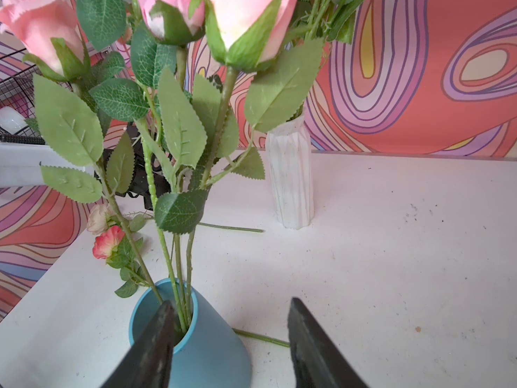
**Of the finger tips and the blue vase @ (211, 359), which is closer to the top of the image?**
The finger tips

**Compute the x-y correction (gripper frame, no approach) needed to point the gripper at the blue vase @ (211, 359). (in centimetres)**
left by 1.9; down by 17.7

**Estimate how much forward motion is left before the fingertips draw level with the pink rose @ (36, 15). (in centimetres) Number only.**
12.7

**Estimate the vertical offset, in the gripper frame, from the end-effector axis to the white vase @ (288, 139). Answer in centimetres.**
down by 3.3

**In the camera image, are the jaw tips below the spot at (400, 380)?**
No

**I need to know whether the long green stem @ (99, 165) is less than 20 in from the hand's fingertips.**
Yes

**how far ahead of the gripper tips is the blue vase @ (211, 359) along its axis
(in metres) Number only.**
0.076

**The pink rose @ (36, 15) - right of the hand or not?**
No

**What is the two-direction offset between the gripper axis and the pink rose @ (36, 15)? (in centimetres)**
left by 13.4; up by 10.9

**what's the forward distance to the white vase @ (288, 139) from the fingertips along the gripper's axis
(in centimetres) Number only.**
31.5

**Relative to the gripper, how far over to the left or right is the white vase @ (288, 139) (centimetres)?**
right by 9.5

